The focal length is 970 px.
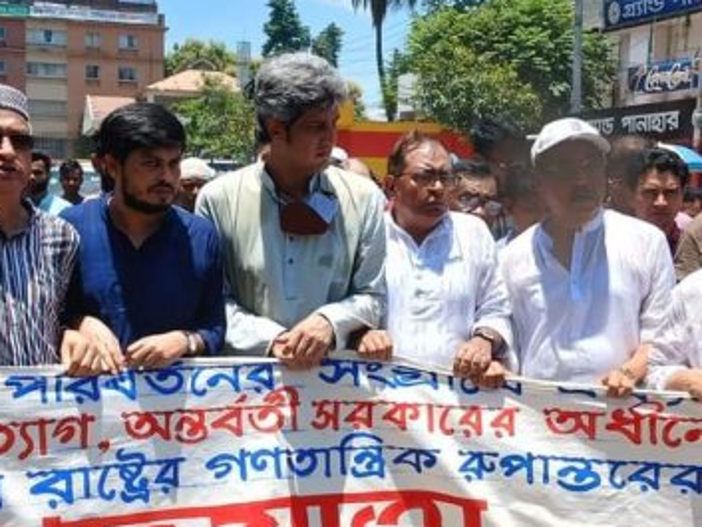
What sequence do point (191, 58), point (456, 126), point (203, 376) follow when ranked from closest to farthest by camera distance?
point (203, 376) → point (456, 126) → point (191, 58)

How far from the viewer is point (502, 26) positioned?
33436mm

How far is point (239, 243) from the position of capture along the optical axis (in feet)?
9.02

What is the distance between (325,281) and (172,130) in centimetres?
61

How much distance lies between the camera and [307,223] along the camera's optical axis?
2.74 m

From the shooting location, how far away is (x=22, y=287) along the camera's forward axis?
2.47 m

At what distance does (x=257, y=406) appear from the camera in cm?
257

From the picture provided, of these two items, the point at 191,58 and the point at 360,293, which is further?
the point at 191,58

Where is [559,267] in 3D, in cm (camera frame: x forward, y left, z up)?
(300, -64, -1)

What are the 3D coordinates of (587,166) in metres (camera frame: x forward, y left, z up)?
(2.98, -0.72, 0.30)

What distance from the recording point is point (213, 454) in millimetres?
2528

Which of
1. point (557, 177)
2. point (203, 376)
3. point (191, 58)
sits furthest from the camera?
point (191, 58)

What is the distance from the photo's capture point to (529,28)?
1319 inches

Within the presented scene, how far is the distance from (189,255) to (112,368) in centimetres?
38

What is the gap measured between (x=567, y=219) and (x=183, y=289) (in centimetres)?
120

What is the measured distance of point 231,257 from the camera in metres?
2.77

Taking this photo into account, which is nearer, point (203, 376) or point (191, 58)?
point (203, 376)

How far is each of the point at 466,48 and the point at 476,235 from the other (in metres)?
30.8

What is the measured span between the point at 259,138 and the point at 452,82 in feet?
95.4

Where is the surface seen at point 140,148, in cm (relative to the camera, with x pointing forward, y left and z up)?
(247, 54, 30)

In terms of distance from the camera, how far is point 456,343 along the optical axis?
2.96m

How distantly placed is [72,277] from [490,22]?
32.5m
